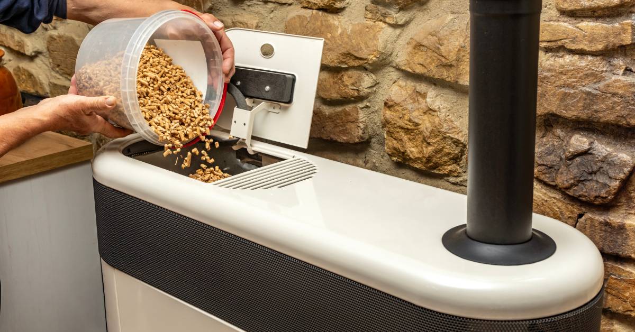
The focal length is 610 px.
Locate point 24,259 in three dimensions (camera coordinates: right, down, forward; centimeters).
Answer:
(-64, 21, 135)

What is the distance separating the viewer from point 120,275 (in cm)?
110

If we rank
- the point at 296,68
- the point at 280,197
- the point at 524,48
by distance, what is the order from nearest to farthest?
the point at 524,48
the point at 280,197
the point at 296,68

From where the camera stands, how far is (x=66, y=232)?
4.60 ft

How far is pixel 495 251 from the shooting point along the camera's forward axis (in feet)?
2.41

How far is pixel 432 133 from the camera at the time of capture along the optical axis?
3.53 ft

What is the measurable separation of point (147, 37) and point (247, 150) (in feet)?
0.97

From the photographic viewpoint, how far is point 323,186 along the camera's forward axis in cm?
99

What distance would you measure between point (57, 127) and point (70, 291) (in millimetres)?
496

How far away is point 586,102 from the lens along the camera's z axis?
2.86ft

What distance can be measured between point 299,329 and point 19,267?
81 centimetres

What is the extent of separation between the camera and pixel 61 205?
1.38 metres

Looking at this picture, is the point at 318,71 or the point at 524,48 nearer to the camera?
the point at 524,48

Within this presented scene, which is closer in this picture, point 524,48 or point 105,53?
point 524,48

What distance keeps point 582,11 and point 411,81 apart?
1.06ft

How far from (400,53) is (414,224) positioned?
0.39 meters

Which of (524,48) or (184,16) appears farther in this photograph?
(184,16)

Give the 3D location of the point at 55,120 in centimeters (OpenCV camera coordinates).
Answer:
(-46, -8, 108)

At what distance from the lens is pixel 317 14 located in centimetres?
119

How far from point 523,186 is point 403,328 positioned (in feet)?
0.72

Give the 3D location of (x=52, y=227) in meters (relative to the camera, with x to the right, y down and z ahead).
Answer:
(-0.59, 0.14, 1.38)

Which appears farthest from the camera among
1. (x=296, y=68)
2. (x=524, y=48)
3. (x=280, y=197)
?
(x=296, y=68)

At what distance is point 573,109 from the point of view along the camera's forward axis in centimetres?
89
